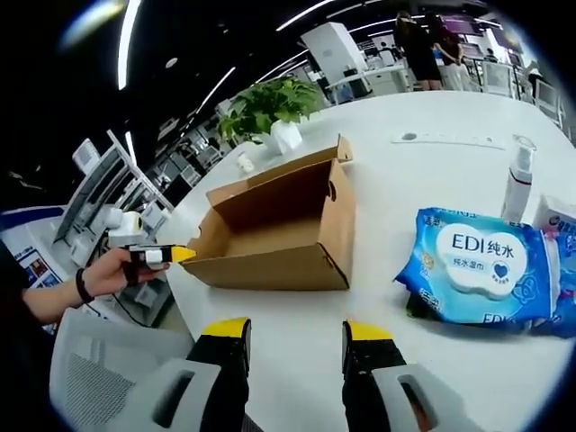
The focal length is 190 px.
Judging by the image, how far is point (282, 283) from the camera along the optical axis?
23.7 centimetres

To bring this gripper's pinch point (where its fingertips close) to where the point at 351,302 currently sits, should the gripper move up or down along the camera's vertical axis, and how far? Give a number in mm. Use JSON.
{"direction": "down", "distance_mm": 25}

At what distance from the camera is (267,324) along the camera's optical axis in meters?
0.232

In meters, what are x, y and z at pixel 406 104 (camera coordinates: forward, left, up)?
(0.514, -0.422, 0.485)

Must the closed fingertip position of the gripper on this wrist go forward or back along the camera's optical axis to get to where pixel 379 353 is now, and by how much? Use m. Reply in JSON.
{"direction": "back", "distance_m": 0.065}

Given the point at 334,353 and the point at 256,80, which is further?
the point at 256,80

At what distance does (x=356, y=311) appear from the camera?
18.8 cm

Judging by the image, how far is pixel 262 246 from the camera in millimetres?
353

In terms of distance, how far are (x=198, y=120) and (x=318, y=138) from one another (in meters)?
5.989

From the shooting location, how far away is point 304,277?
0.211 metres

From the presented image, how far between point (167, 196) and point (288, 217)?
2489 millimetres

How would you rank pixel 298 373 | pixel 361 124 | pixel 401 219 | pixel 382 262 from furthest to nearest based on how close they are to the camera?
1. pixel 361 124
2. pixel 401 219
3. pixel 382 262
4. pixel 298 373

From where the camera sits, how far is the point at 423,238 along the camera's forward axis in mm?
159

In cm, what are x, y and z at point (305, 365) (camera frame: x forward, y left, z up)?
(17.0, -1.1, -14.6)

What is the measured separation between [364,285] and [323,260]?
7.1 centimetres

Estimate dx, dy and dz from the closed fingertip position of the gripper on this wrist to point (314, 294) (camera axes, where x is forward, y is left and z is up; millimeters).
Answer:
(103, -13, -24)

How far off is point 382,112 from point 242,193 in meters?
0.599

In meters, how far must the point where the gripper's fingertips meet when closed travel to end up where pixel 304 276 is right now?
0.082

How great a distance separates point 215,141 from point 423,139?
582.1 cm

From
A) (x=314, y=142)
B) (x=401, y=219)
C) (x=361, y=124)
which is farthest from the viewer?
(x=314, y=142)

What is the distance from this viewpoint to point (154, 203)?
1.741 m

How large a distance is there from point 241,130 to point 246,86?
596.5 centimetres

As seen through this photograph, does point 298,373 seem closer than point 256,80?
Yes

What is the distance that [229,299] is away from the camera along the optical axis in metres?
0.302

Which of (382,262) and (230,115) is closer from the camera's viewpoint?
(382,262)

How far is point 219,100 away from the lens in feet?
15.044

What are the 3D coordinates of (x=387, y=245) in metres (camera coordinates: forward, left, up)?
(0.223, -0.117, -0.017)
